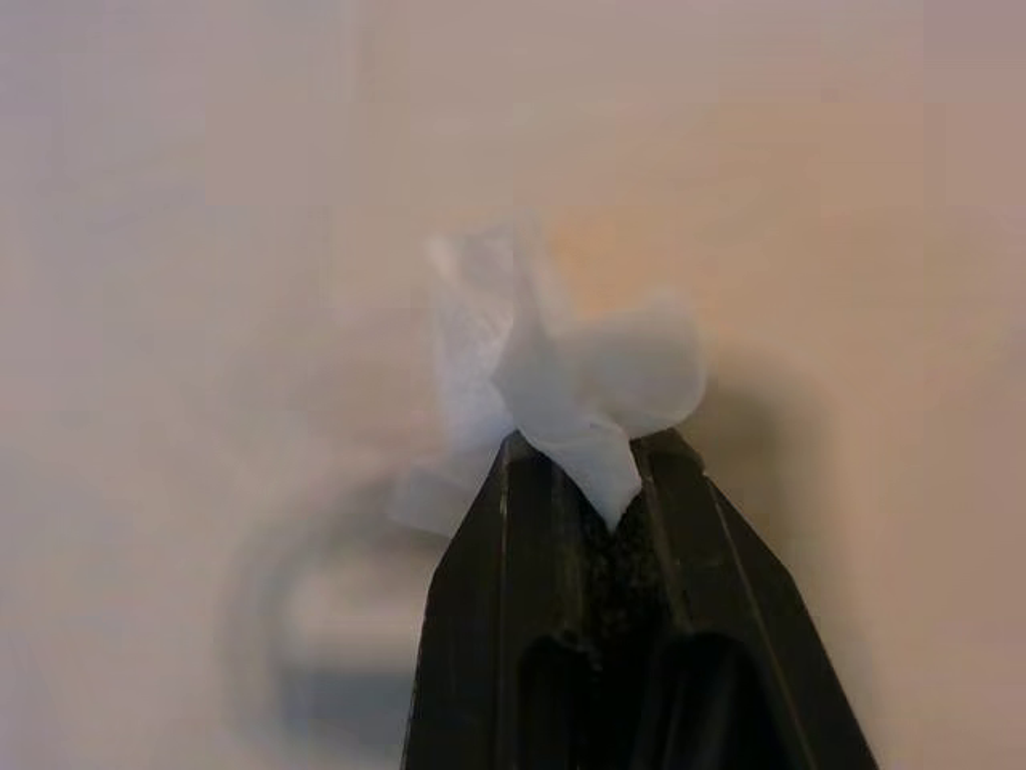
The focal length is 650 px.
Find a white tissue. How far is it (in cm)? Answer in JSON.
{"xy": [589, 389], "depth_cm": 7.7}
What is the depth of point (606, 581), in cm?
6.6
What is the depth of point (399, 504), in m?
0.104
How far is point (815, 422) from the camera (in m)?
0.095
